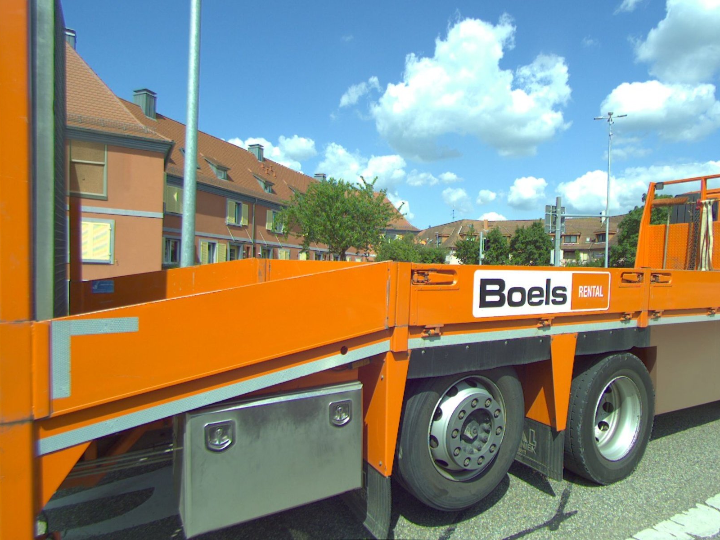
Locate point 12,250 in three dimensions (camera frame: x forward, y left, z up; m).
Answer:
(1.48, 1.11, 0.06)

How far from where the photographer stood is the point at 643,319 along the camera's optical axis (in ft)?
11.2

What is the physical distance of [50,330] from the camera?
336 cm

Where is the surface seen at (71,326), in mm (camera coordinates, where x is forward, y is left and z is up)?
(3425, 2157, -407)

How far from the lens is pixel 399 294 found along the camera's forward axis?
2.15 metres

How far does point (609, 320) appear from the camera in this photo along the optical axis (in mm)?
3146

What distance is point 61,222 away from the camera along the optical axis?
3.59m

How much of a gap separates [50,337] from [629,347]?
4483mm

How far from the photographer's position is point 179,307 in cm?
369

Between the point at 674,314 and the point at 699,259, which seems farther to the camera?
the point at 699,259

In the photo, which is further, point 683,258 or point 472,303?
point 683,258

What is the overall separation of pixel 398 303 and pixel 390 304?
0.05m

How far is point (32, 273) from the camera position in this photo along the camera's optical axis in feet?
9.23

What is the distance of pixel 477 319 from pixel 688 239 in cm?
645

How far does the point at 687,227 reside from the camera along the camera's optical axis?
6.93 meters

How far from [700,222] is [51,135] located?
27.2ft

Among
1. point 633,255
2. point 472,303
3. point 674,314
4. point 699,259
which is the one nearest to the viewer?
point 472,303

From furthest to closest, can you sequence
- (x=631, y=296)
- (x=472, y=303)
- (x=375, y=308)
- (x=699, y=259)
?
1. (x=699, y=259)
2. (x=631, y=296)
3. (x=472, y=303)
4. (x=375, y=308)

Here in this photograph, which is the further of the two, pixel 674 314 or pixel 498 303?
pixel 674 314

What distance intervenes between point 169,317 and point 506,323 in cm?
229

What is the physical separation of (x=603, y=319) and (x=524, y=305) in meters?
0.96

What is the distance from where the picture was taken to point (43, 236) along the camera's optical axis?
285cm

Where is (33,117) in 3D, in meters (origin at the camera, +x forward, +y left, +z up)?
(2.78, 1.97, 0.88)
